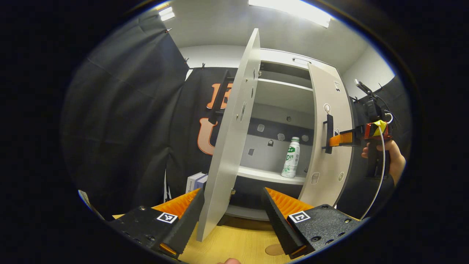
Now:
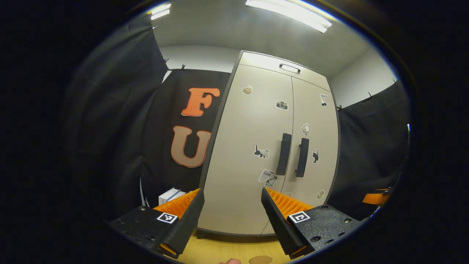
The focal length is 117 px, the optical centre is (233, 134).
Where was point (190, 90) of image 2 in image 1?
[213, 86]
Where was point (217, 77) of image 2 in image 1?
hidden
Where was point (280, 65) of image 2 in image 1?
[293, 59]
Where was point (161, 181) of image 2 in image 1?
[186, 170]
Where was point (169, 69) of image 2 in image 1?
[190, 68]
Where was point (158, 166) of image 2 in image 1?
[185, 156]
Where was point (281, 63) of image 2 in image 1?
[294, 58]
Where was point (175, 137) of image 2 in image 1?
[202, 128]
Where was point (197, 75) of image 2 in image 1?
[218, 72]
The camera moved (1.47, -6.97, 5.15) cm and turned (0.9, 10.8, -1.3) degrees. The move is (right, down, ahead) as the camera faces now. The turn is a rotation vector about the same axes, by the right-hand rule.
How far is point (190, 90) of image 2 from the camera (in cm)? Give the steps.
In image 1: (213, 86)
Lens distortion: too large to triangulate
Estimated depth ≈ 87.6 cm
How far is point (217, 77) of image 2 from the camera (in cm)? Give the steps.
In image 1: hidden, so can't triangulate
Estimated depth ≈ 92.2 cm
